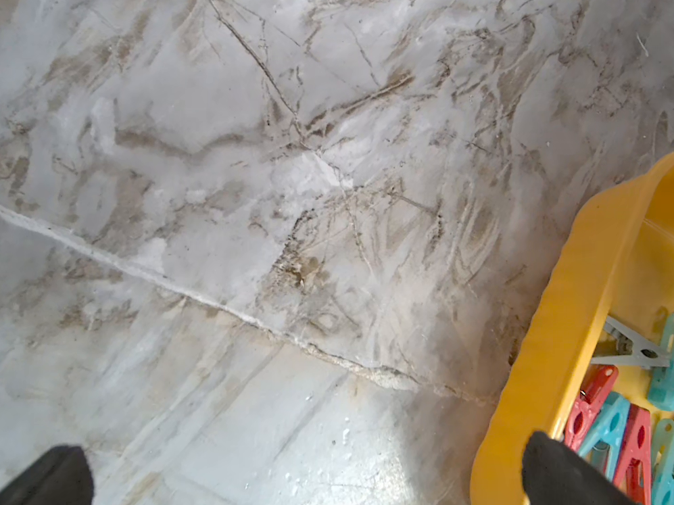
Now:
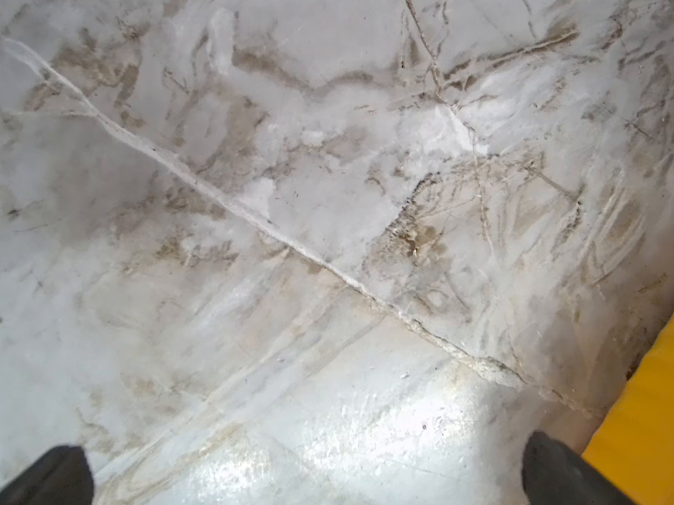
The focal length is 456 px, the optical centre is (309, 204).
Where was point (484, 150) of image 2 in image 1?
[350, 184]
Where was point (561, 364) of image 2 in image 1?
[449, 360]
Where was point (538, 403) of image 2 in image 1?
[434, 400]
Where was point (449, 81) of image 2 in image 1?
[311, 130]
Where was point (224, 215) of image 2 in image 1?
[122, 277]
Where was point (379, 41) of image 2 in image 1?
[245, 106]
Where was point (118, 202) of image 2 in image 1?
[19, 282]
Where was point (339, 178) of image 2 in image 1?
[224, 227]
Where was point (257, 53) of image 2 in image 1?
[137, 131]
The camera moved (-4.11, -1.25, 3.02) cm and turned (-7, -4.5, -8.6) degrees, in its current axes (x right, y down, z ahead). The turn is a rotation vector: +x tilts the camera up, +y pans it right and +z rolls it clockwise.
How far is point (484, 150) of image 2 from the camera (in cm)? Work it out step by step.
In image 1: (350, 184)
Lens distortion: small
Corrected for the turn = (350, 184) rotated by (7, 4.5, 8.6) degrees = (394, 137)
Parallax in x = 394 − 484 = -90 px
Pixels from centre = 394 − 309 = 85 px
Depth = (focal length × move right − pixels from centre × move ahead) / parallax = (456 × (-4.11) − 85 × 3.02) / (-90) = (-1874.16 − 256.7) / (-90) = -2130.86 / (-90) = 23.7 cm
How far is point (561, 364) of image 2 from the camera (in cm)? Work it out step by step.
In image 1: (449, 360)
Lens distortion: small, but non-square pixels can throw off triangulation
Estimated depth ≈ 23.8 cm
